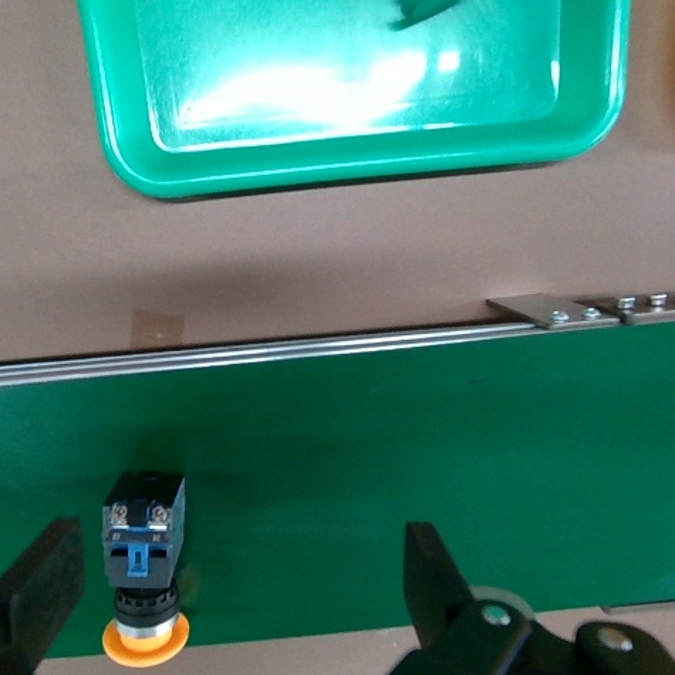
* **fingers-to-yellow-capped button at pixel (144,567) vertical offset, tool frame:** 4 cm down
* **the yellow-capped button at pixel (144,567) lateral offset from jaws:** 5 cm to the left
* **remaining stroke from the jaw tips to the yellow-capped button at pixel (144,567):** 6 cm
